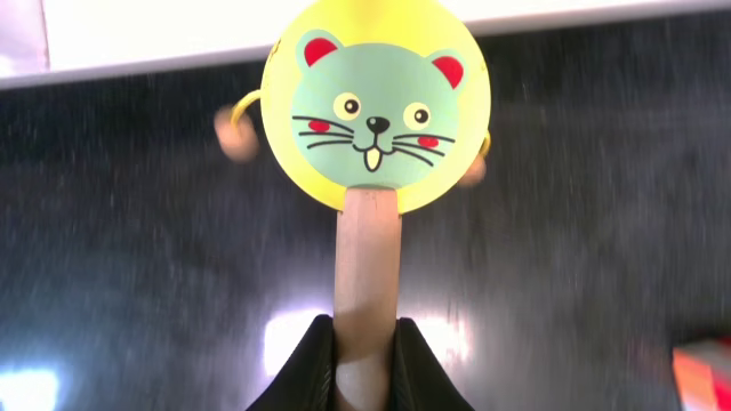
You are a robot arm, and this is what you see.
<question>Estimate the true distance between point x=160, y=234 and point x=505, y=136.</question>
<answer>roughly 0.217 metres</answer>
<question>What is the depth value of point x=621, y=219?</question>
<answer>It's about 0.231 metres away.</answer>
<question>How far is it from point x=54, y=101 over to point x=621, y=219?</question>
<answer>Close to 0.353 metres.</answer>
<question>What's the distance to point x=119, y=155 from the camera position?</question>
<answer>Roughly 0.222 metres from the viewpoint.</answer>
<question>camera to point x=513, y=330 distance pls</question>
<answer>That's 0.228 metres.</answer>
